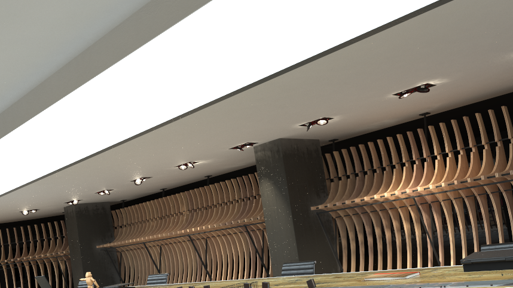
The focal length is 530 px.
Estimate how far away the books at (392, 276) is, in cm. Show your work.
Edge pixels: (365, 277), (419, 274)
Real size ≈ 40.4 cm
Size in the image = √((419 - 365)² + (277 - 274)²) = 54 px
Depth = focal length · real size / size in the image = 530 · 40.4 / 54 = 396.5 cm
